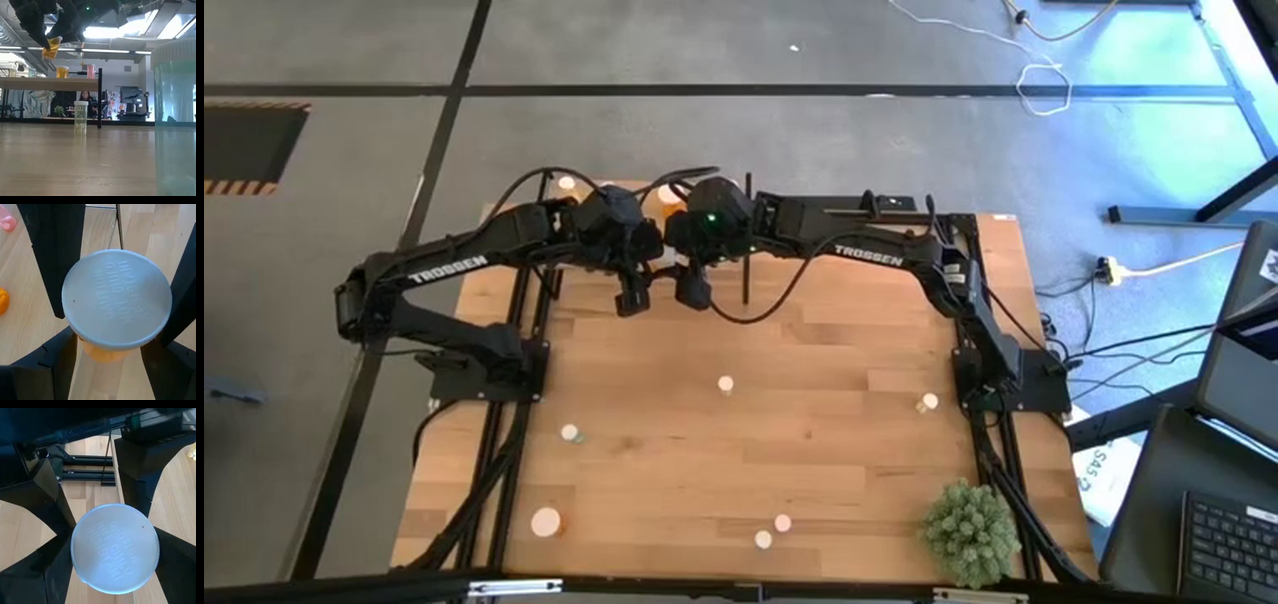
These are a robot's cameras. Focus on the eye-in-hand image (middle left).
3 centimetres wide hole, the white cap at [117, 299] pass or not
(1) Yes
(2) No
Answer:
(2) No
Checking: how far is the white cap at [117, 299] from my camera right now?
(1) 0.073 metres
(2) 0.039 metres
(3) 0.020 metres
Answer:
(1) 0.073 metres
